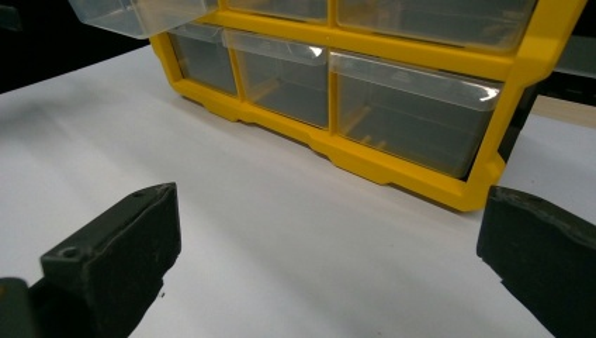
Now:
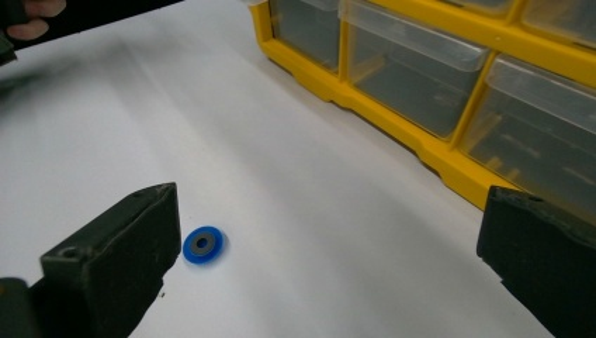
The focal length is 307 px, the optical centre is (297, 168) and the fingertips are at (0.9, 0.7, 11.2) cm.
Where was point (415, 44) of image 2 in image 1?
[279, 54]
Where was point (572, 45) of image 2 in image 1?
[373, 34]
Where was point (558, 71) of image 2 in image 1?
[370, 52]
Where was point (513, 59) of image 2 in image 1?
[342, 51]
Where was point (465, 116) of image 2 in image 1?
[331, 104]
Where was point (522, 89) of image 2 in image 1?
[351, 69]
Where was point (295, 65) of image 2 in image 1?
[204, 96]
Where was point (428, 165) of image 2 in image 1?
[318, 152]
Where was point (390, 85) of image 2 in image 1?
[283, 98]
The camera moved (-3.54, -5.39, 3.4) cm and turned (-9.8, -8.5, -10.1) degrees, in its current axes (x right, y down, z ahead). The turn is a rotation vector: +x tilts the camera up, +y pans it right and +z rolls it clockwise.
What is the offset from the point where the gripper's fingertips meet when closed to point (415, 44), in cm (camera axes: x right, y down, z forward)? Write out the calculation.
In image 1: (279, 54)
Lens distortion: small
Without the rotation = (279, 54) rotated by (9.8, 8.5, 10.1) degrees = (352, -9)
Parallax in x = 352 − 415 = -63 px
Pixels from centre = 352 − 297 = 55 px
Depth = (focal length × move right − pixels from centre × move ahead) ÷ parallax = (307 × (-3.54) − 55 × 3.4) ÷ (-63) = (-1086.78 − 187) ÷ (-63) = -1273.78 ÷ (-63) = 20.2 cm
Right of the camera = (x − centre x) × depth ÷ focal length = (415 − 297) × 20.2 ÷ 307 = 7.8 cm
Down from the camera = (y − centre y) × depth ÷ focal length = (44 − 168) × 20.2 ÷ 307 = -8.2 cm
Offset = (right, down, depth) − fingertips = (7.8, -8.2, 20.2) − (0.9, 0.7, 11.2) = (6.9, -8.9, 9.0) cm
Between the fingers? no
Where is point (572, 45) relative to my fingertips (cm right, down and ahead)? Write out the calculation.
In image 1: (373, 34)
Lens distortion: small
Without the rotation = (373, 34) rotated by (9.8, 8.5, 10.1) degrees = (465, -22)
Parallax in x = 465 − 572 = -107 px
Pixels from centre = 465 − 297 = 168 px
Depth = (focal length × move right − pixels from centre × move ahead) ÷ parallax = (307 × (-3.54) − 168 × 3.4) ÷ (-107) = (-1086.78 − 571.2) ÷ (-107) = -1657.98 ÷ (-107) = 15.5 cm
Right of the camera = (x − centre x) × depth ÷ focal length = (572 − 297) × 15.5 ÷ 307 = 13.9 cm
Down from the camera = (y − centre y) × depth ÷ focal length = (45 − 168) × 15.5 ÷ 307 = -6.2 cm
Offset = (right, down, depth) − fingertips = (13.9, -6.2, 15.5) − (0.9, 0.7, 11.2) = (13.0, -6.9, 4.3) cm
Between the fingers? no
